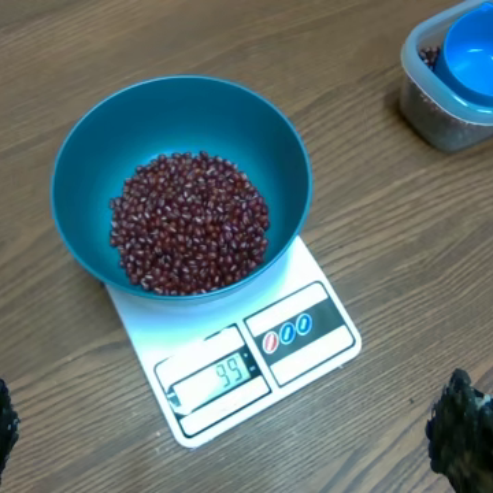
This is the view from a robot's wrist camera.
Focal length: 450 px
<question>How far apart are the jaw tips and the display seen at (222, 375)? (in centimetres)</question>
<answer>23.3 centimetres.</answer>
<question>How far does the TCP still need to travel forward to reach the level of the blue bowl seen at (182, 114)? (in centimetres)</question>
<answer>28.6 centimetres.</answer>
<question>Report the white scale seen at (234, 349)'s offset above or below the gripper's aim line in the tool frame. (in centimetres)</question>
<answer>Down by 13.9 centimetres.</answer>
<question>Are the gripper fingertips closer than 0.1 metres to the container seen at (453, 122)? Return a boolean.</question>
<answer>False</answer>
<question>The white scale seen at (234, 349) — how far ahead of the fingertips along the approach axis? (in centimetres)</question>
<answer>19.0 centimetres.</answer>
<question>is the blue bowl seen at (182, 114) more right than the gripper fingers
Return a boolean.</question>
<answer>False</answer>
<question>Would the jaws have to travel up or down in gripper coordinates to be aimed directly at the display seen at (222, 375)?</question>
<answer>Down.</answer>
